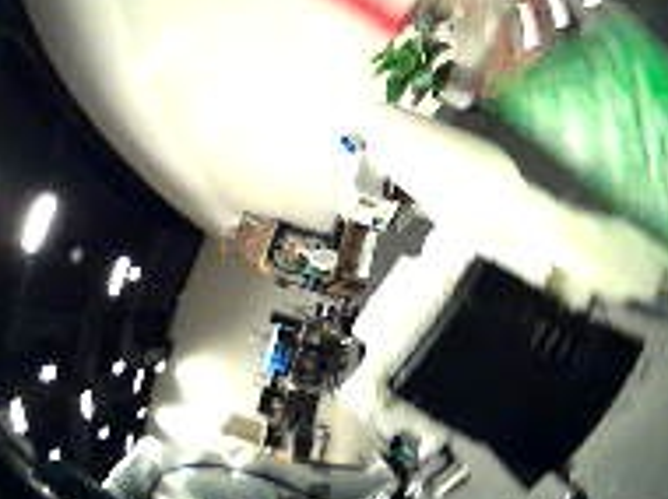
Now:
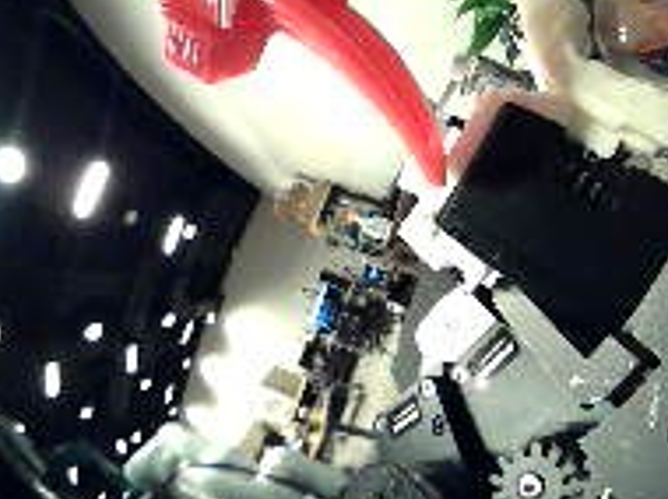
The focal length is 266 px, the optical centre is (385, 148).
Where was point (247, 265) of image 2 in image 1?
[194, 312]
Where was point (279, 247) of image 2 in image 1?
[225, 293]
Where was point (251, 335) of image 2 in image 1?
[204, 384]
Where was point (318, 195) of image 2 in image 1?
[264, 233]
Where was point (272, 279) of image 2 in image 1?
[220, 326]
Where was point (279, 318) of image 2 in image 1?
[231, 365]
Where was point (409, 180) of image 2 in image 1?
[347, 208]
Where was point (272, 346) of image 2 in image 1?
[227, 394]
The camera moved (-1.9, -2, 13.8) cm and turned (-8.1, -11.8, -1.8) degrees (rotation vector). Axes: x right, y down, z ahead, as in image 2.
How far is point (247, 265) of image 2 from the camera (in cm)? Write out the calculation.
In image 1: (194, 312)
Lens distortion: too large to triangulate
Estimated depth ≈ 526.3 cm
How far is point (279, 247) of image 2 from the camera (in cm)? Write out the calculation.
In image 1: (225, 293)
Lens distortion: too large to triangulate
Estimated depth ≈ 557.2 cm
